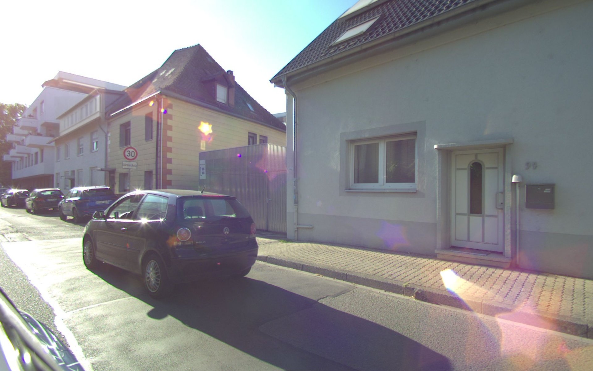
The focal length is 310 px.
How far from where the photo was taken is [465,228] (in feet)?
20.1

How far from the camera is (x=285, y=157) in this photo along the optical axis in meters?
11.4

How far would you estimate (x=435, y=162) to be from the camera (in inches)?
250

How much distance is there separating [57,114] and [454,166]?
44.8m

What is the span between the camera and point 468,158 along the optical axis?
6.14 m

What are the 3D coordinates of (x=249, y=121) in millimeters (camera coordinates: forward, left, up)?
(21157, 2924, 4166)

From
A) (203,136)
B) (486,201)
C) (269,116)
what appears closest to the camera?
(486,201)

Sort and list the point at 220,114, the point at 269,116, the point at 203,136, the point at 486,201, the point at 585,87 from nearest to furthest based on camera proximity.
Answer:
the point at 585,87, the point at 486,201, the point at 203,136, the point at 220,114, the point at 269,116

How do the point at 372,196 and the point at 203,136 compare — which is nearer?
the point at 372,196

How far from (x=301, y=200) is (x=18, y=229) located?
28.2ft

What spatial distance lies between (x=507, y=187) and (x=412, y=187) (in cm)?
173

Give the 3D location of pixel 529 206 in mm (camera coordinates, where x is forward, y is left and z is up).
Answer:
(5260, -4051, -373)

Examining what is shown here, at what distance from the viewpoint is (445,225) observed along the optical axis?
6.27 m

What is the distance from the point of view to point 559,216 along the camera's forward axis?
498 cm

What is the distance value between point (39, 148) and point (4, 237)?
1533 inches

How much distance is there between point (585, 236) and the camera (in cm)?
480

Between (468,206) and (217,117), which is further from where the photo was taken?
(217,117)

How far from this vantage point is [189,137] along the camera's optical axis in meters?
16.8

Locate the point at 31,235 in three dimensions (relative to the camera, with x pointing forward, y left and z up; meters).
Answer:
(7.94, 6.69, -1.28)

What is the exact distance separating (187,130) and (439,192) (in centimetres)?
1386

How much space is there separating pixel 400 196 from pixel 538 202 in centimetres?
242

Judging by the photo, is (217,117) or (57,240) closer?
(57,240)

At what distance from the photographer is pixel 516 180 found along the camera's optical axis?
536 centimetres
